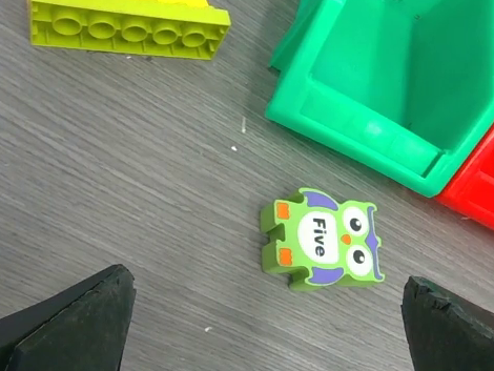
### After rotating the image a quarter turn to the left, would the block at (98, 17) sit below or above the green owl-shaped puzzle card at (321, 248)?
below

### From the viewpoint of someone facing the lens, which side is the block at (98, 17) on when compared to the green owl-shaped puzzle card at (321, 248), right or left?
right

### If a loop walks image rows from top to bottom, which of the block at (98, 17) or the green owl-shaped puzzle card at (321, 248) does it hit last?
the green owl-shaped puzzle card

